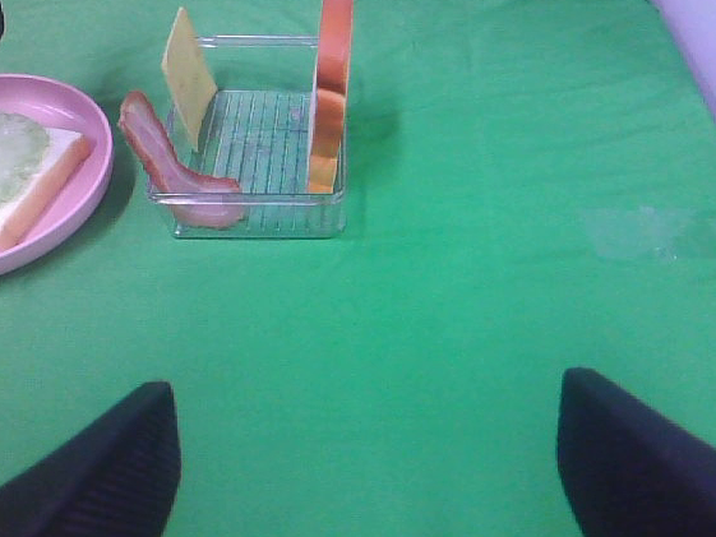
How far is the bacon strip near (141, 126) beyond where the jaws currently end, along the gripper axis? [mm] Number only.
322
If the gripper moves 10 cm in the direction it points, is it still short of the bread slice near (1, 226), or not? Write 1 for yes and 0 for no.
1
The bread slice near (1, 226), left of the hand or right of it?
left
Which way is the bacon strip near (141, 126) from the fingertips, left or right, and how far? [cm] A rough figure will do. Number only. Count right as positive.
-14
